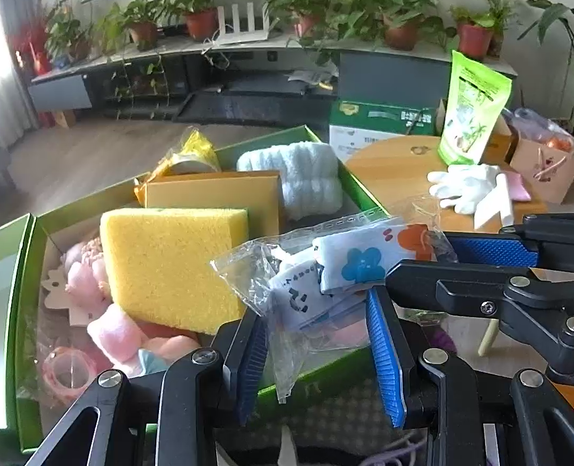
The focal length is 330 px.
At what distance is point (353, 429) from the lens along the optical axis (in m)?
0.175

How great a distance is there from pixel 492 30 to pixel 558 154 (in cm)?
50.7

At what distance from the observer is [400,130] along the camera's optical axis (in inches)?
37.77

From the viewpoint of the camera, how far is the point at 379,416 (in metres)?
0.178

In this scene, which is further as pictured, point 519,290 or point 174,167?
point 174,167

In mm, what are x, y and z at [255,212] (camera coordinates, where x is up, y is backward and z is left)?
(13, -205, 20)

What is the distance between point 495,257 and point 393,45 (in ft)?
3.732

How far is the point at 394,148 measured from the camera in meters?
0.573

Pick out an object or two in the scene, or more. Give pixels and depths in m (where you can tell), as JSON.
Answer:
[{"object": "open green cardboard box", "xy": [24, 272]}, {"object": "pale blue folded towel", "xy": [305, 177], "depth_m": 0.238}, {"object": "yellow sponge block", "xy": [173, 262], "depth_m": 0.170}, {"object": "mustard cardboard carton", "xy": [220, 193], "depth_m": 0.206}]

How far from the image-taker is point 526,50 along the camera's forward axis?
36.37 inches

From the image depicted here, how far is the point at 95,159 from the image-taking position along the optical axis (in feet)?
4.716

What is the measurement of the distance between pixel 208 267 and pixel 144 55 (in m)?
1.507

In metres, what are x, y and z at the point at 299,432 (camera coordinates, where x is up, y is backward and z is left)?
(-0.126, -0.178, -0.004)

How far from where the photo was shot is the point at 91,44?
4.606 ft

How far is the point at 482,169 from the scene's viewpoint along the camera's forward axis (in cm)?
45.3

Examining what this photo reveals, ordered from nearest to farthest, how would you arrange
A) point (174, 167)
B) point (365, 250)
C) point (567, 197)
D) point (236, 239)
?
point (365, 250) → point (236, 239) → point (174, 167) → point (567, 197)

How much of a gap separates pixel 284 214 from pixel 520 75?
1.421 metres

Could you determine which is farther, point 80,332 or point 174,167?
point 174,167
